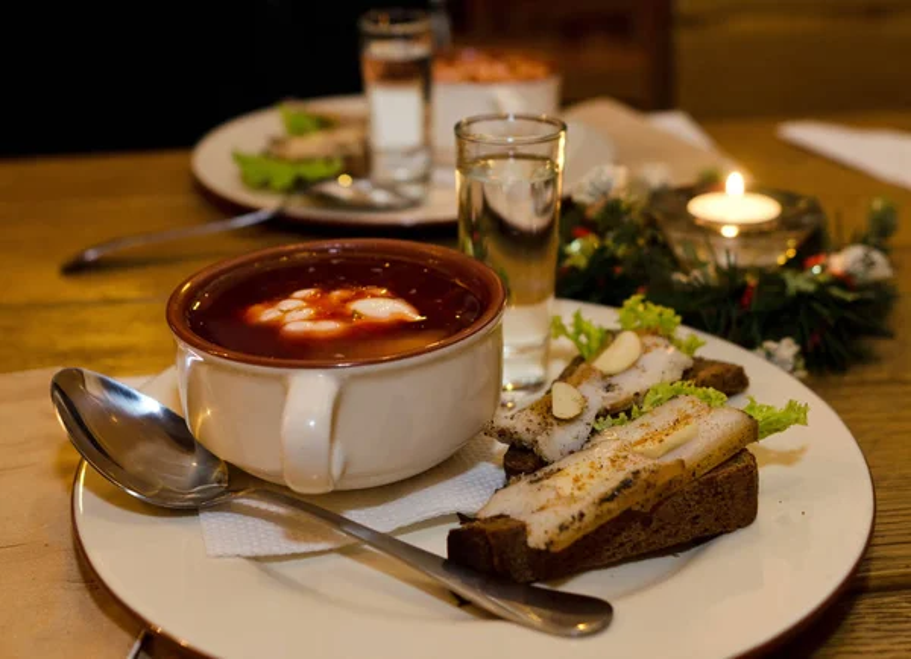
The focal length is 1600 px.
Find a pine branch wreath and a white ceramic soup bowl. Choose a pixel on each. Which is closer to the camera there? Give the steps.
Pine branch wreath: pixel (731, 293), depth ~ 71.0 cm
White ceramic soup bowl: pixel (349, 394), depth ~ 52.8 cm
Compare the depths: 52.8 < 71.0
Answer: white ceramic soup bowl
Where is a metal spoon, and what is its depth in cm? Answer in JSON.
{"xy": [205, 483], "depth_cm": 57.2}
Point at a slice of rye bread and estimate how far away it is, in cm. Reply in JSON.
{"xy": [617, 535], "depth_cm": 52.5}
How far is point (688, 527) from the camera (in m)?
0.532
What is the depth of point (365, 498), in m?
0.568
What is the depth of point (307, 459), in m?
0.520
